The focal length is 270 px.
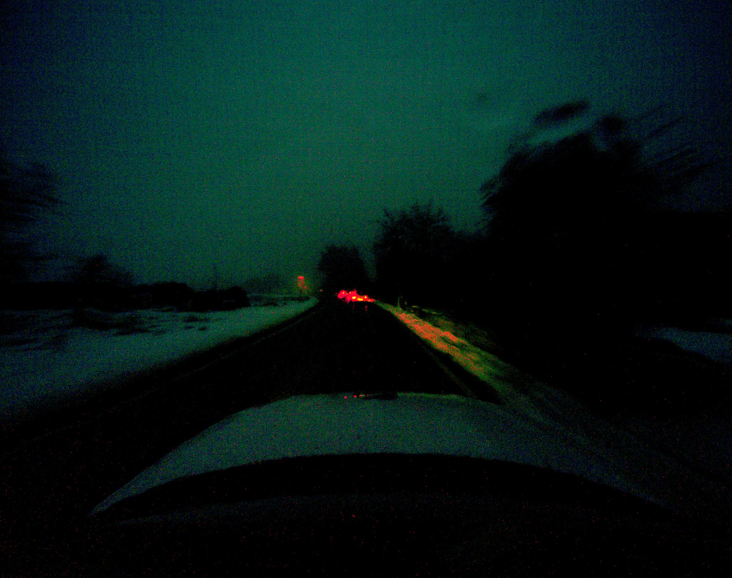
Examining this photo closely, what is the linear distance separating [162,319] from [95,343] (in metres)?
5.29

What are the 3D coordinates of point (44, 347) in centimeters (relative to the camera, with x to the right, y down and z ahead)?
(-833, 152, 699)

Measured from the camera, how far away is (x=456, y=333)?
25.7 ft

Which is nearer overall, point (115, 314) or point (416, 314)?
point (416, 314)

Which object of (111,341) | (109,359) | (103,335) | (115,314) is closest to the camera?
(109,359)

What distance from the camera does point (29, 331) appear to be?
938 centimetres

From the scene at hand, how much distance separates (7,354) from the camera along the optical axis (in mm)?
6363

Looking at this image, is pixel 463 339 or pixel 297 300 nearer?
pixel 463 339

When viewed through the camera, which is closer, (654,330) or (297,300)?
(654,330)

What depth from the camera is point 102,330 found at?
9.45 meters

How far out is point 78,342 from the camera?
309 inches

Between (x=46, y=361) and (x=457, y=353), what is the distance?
8.66 meters

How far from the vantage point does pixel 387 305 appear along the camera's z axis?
23.4 meters

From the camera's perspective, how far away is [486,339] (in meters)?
6.01

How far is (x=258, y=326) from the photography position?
11.2m

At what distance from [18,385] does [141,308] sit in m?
16.8

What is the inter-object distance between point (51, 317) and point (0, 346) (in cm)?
885

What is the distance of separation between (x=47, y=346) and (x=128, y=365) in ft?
13.9

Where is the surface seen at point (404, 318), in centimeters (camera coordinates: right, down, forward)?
(162, 147, 1327)

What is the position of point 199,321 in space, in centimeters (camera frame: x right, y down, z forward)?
(-780, 152, 1248)

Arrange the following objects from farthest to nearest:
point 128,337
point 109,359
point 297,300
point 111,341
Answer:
point 297,300, point 128,337, point 111,341, point 109,359

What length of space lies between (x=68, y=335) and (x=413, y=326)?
36.4ft

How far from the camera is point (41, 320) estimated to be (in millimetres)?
12795
